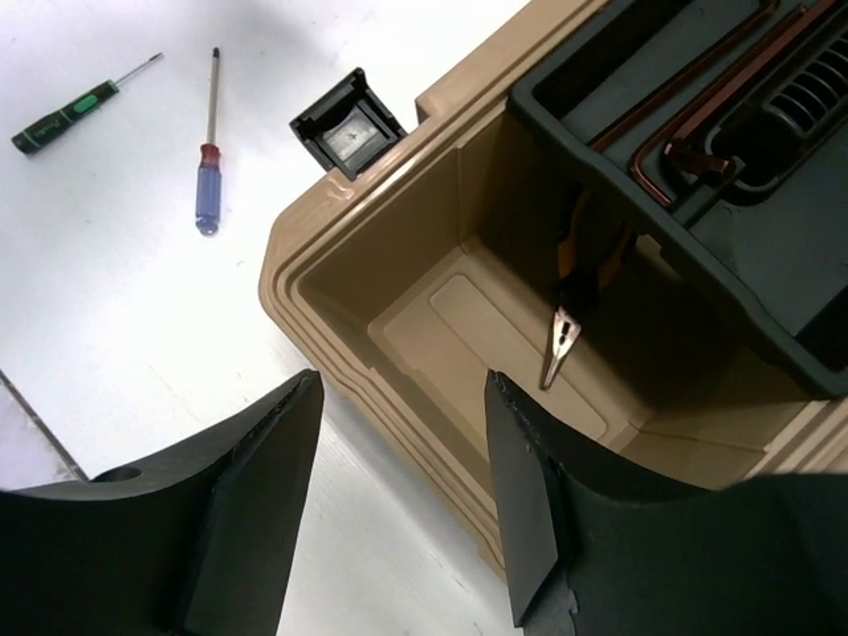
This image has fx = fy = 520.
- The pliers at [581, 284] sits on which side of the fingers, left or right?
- Right
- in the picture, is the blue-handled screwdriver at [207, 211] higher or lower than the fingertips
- Higher
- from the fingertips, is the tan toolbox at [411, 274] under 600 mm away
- Yes
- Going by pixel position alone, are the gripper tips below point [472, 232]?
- Yes
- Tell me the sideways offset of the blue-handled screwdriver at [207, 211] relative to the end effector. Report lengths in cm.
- Left by 17.4 cm
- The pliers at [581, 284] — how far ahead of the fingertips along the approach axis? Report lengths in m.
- 0.192 m
